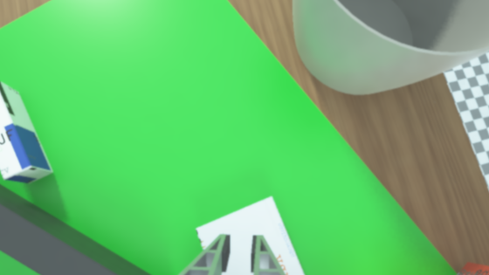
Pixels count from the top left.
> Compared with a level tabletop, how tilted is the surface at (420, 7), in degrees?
77 deg
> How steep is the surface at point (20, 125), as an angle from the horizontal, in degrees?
90 deg
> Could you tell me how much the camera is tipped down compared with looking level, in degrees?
77 deg
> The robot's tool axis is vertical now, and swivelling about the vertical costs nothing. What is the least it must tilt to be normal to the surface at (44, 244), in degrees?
0 deg
